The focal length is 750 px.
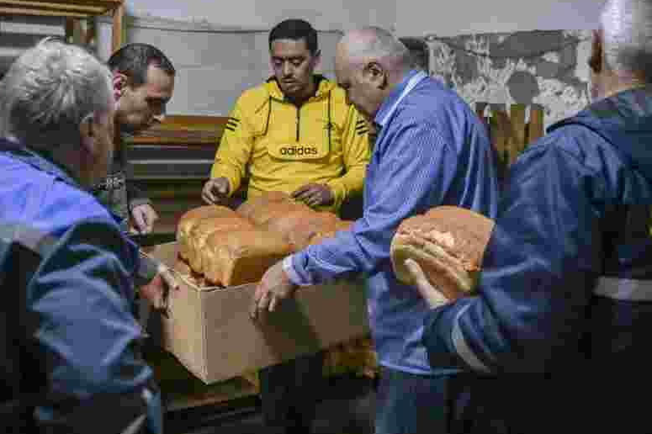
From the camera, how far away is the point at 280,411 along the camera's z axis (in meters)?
2.96

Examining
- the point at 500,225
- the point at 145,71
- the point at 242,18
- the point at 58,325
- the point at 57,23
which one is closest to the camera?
the point at 58,325

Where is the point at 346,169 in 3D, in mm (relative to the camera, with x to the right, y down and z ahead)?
(96, -228, 3574)

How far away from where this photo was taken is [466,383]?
2045 millimetres

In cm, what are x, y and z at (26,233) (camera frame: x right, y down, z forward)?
(-44, 2, 107)

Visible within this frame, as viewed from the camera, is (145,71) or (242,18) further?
(242,18)

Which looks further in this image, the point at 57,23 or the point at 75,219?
the point at 57,23

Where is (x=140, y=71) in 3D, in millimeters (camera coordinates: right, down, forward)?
(-623, -489, 2467)

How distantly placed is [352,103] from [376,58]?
0.19m

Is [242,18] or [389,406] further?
[242,18]

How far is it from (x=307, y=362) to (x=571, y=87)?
77.0 inches

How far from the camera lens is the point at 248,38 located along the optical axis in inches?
165

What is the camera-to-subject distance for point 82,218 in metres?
1.10

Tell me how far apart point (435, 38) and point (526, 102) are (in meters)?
0.83

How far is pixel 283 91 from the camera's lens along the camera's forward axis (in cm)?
346

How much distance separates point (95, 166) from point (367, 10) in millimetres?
3719

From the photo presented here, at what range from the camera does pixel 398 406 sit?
2.04 meters

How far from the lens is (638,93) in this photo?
128 centimetres

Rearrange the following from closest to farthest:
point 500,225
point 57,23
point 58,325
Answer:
1. point 58,325
2. point 500,225
3. point 57,23

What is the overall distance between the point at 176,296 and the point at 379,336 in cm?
60

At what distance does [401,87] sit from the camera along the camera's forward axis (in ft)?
7.00

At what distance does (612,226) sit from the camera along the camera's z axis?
4.08 ft

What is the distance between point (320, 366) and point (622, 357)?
187cm
